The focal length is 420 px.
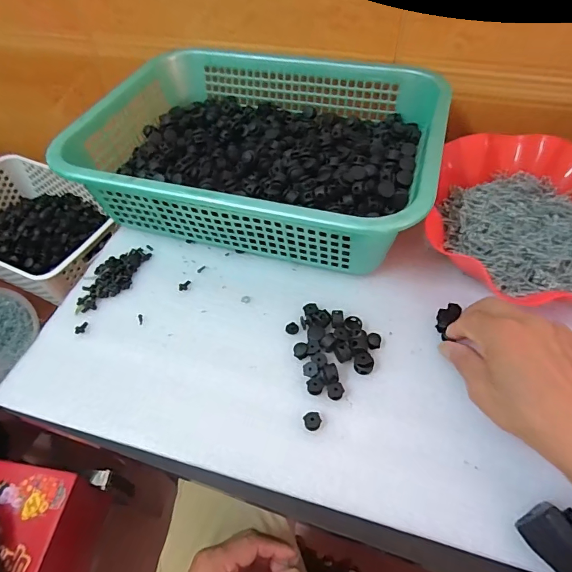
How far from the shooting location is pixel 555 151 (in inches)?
18.58

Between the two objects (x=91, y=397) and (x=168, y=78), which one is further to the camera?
(x=168, y=78)

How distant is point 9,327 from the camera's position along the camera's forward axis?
68.9cm

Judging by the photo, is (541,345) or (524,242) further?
(524,242)

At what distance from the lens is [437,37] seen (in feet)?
1.694

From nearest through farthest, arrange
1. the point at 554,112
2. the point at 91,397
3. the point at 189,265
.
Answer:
the point at 91,397
the point at 189,265
the point at 554,112

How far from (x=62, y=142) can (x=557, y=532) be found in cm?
54.2

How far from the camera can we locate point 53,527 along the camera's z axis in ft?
1.936

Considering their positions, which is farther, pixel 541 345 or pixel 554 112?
pixel 554 112

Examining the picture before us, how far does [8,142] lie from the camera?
1.019m

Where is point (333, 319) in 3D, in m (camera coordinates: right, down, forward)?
(0.045, 0.031, 0.400)

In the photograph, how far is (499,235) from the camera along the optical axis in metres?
0.413

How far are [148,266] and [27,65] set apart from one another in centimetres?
79.5

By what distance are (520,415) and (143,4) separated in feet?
2.404

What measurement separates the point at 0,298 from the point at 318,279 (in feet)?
1.926

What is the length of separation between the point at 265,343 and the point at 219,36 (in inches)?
19.06

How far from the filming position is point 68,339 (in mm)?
411

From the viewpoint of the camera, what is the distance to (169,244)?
0.484 meters

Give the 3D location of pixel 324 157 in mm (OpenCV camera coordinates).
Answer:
(44, -146, 477)

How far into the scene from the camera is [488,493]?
12.27 inches

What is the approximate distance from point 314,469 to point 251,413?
0.224 feet

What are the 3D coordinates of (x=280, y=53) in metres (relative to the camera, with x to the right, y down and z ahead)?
(-0.008, -0.317, 0.574)

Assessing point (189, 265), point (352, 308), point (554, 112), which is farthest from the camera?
point (554, 112)
